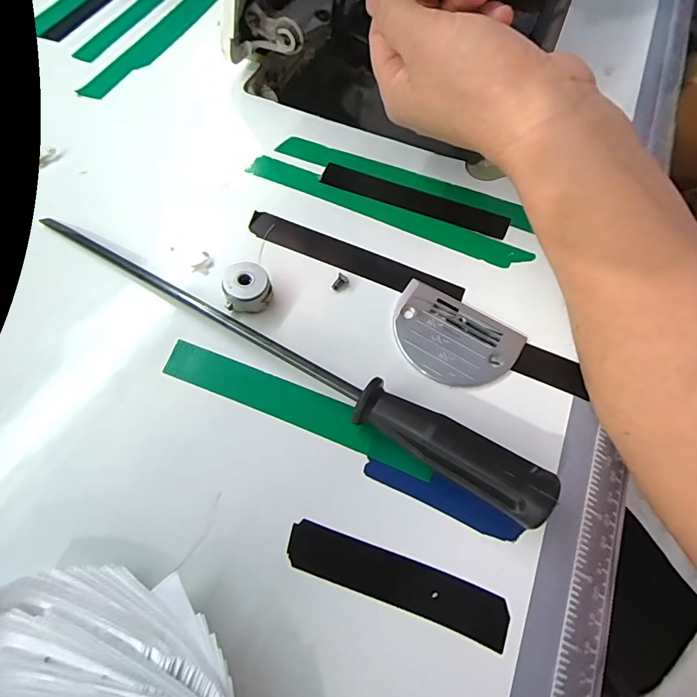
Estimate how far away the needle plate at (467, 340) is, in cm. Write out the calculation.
Edges: (395, 308), (510, 369)
Physical size parallel to the image plane ≈ 6.4 cm
Size in the image = √((510 − 395)² + (369 − 308)²) = 130 px
Focal length ≈ 430 px
Depth = focal length × physical size ÷ size in the image = 430 × 6.4 ÷ 130 = 21.2 cm
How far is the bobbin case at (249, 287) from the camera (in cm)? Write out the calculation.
Edges: (247, 261), (247, 313)
Physical size parallel to the image plane ≈ 2.5 cm
Size in the image = 313 − 261 = 52 px
Depth = focal length × physical size ÷ size in the image = 430 × 2.5 ÷ 52 = 20.7 cm
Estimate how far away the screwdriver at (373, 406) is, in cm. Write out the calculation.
Edges: (62, 222), (544, 524)
Physical size parallel to the image plane ≈ 25.7 cm
Size in the image = √((544 − 62)² + (524 − 222)²) = 569 px
Depth = focal length × physical size ÷ size in the image = 430 × 25.7 ÷ 569 = 19.4 cm
